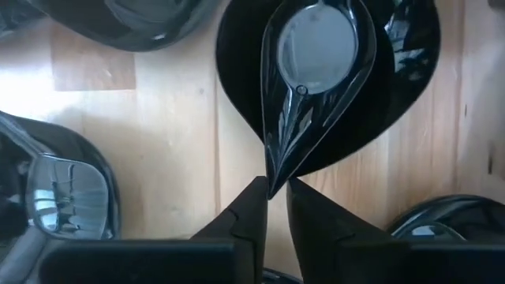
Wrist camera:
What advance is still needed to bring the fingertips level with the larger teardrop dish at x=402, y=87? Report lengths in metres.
0.012 metres
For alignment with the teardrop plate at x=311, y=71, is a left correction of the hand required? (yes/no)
no
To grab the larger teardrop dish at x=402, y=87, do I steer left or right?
right
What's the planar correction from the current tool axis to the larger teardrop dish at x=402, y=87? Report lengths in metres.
right by 0.052 metres and up by 0.040 metres
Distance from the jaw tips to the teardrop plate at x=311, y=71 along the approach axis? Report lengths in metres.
0.012 metres
